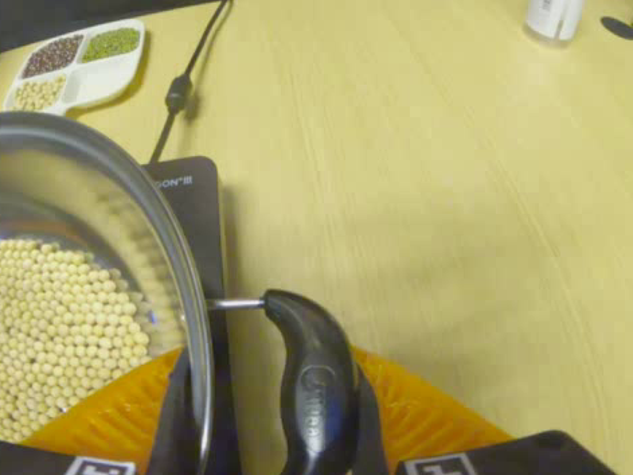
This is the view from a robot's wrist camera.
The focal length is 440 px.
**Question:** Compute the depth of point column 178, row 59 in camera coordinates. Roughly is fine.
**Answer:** 39 centimeters

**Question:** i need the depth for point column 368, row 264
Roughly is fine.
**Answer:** 27 centimeters

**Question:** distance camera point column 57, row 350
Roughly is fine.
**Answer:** 18 centimeters

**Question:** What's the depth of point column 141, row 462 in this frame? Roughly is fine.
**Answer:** 8 centimeters

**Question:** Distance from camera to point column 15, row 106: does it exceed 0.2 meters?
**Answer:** Yep

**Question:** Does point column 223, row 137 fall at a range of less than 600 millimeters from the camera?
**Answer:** Yep

